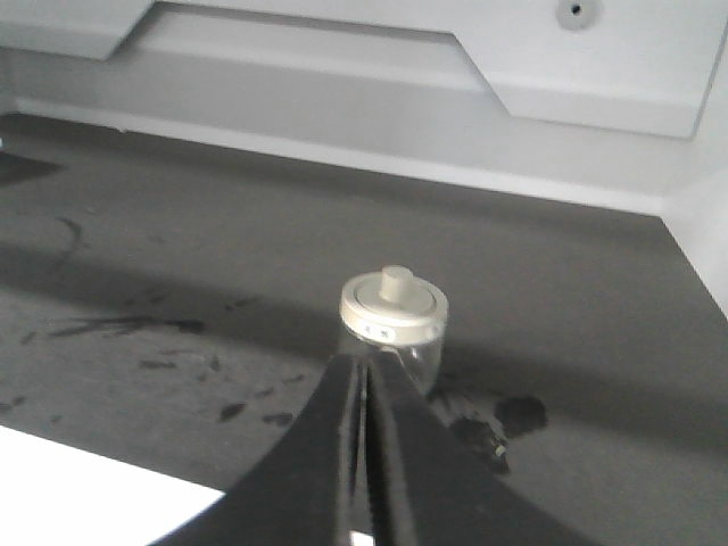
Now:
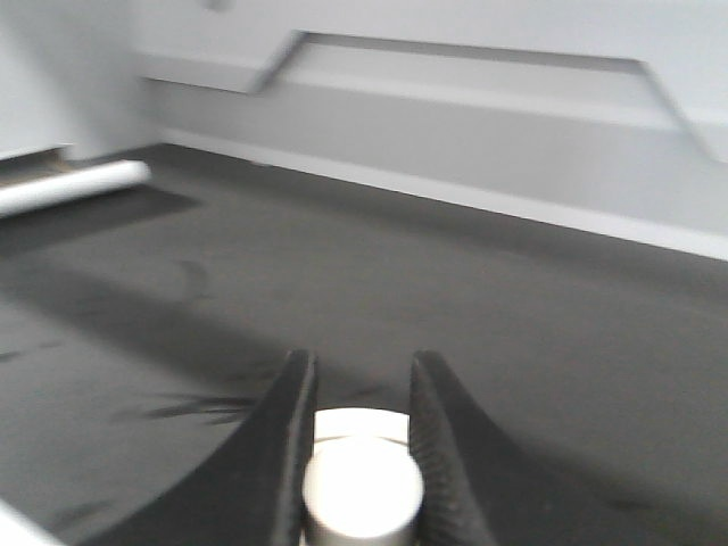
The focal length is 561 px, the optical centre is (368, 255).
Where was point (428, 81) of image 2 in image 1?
[279, 49]
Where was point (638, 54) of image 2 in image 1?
[448, 28]
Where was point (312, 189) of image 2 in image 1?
[176, 152]
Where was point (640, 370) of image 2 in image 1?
[453, 272]
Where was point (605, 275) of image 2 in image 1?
[433, 210]
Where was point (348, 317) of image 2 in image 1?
[223, 253]
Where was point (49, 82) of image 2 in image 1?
out of view
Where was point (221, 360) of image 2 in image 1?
[111, 291]
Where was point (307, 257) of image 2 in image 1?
[180, 209]
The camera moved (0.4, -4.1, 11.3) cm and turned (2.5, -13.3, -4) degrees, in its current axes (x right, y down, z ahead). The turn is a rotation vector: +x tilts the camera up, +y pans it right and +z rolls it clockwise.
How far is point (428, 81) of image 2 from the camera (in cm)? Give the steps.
Match in image 1: (279, 49)
Lens distortion: small
Corrected for the turn = (279, 49) rotated by (-2.5, 13.3, 4) degrees = (424, 77)
Shift in x = 424 - 428 = -4 px, too small to triangulate
Depth: about 84.6 cm
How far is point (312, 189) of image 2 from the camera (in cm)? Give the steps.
Match in image 1: (176, 152)
Lens distortion: small
Corrected for the turn = (176, 152) rotated by (-2.5, 13.3, 4) degrees = (320, 174)
Shift in y = 174 - 189 = -15 px
Pixels from centre = 174 - 255 = -81 px
Depth = (focal length * move down - pixels from centre * move ahead) / shift = (561 * (-4.1) - (-81) * 11.3) / (-15) = (-2300.1 - (-915.3)) / (-15) = -1384.8 / (-15) = 92.3 cm
